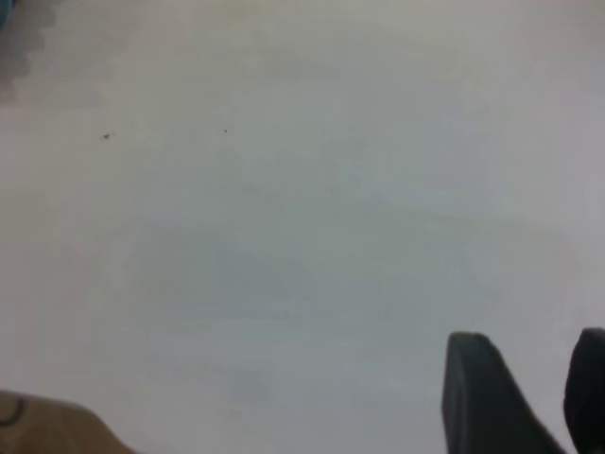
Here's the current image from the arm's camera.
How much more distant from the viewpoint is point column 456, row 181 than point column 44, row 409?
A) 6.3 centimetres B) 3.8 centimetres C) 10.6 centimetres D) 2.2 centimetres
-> C) 10.6 centimetres
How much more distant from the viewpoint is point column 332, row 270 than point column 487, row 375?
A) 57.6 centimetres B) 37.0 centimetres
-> B) 37.0 centimetres
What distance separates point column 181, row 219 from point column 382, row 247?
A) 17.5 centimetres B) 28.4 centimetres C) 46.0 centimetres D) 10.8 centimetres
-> A) 17.5 centimetres
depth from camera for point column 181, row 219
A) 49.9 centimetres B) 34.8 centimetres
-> A) 49.9 centimetres
